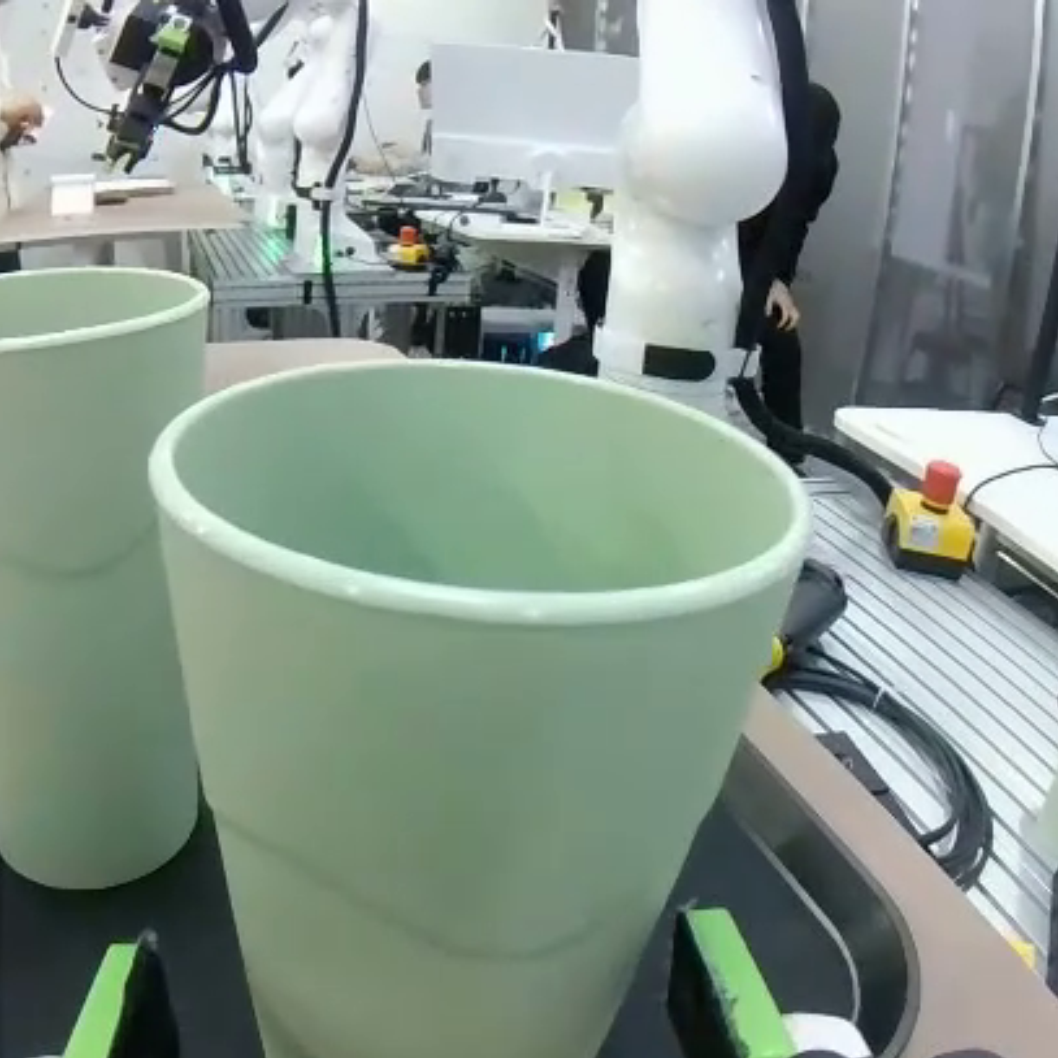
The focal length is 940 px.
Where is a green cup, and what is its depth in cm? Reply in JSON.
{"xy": [466, 726], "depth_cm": 9.2}
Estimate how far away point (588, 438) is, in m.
0.15
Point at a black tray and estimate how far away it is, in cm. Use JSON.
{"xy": [14, 950], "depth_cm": 21.8}
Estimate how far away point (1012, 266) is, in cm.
224.2
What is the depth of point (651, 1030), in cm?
21.4
